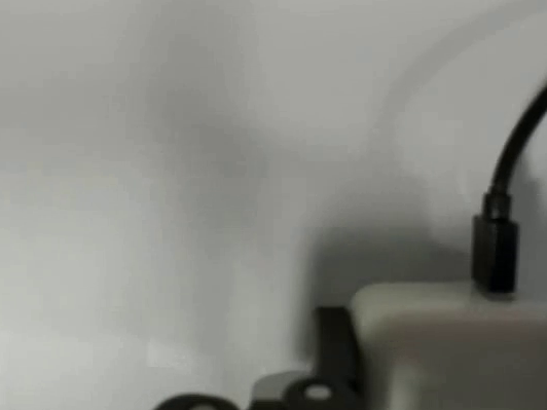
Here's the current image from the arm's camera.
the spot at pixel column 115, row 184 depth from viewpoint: 17 centimetres
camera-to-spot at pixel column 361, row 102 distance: 17 centimetres
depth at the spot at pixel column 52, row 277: 17 centimetres
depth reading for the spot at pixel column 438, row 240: 17 centimetres
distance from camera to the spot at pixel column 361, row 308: 15 centimetres
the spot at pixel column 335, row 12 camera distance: 17 centimetres
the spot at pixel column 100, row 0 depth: 17 centimetres
